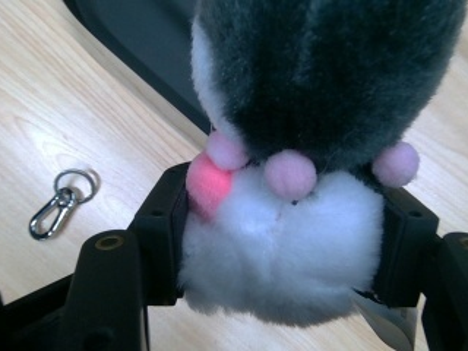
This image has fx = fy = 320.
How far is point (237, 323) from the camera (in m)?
0.259
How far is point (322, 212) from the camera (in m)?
0.083
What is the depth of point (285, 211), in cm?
8.4
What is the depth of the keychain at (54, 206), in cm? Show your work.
Real size ≈ 6.3 cm
Opposite edges: (29, 232), (87, 174)
Size in the image = √((87 − 29)² + (232 − 174)²) = 82 px
Distance = focal length × real size ÷ size in the image = 320 × 6.3 ÷ 82 = 24.6 cm
